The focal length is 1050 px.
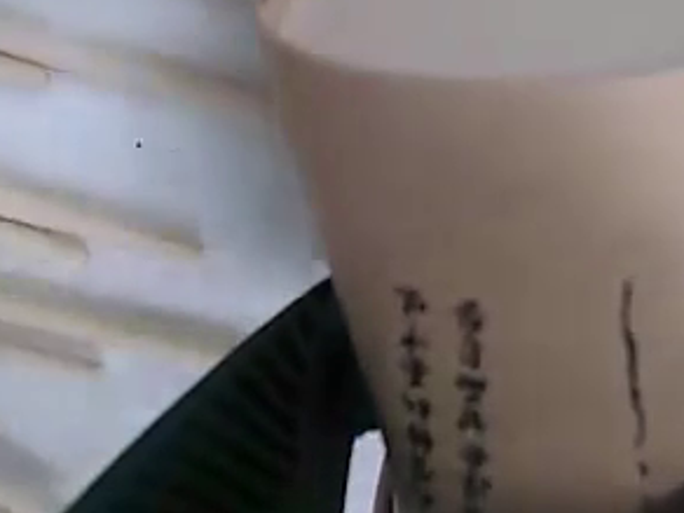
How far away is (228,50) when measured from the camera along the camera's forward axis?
183mm

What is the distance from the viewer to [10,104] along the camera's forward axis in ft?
0.623

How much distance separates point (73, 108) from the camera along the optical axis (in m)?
0.189

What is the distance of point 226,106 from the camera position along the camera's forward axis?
187 millimetres

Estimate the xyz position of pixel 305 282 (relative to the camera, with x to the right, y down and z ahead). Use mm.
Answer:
(-6, 5, 197)

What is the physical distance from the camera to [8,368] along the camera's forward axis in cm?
20.8

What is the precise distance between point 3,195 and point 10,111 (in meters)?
0.015

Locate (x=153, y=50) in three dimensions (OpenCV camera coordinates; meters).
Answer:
(-0.031, -0.035, 0.184)

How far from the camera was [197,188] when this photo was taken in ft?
0.631

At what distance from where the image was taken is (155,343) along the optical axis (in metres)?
0.204

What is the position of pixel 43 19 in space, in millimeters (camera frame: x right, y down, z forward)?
(-49, -39, 184)

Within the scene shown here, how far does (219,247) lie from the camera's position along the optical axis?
19.6 cm

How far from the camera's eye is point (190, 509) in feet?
0.328
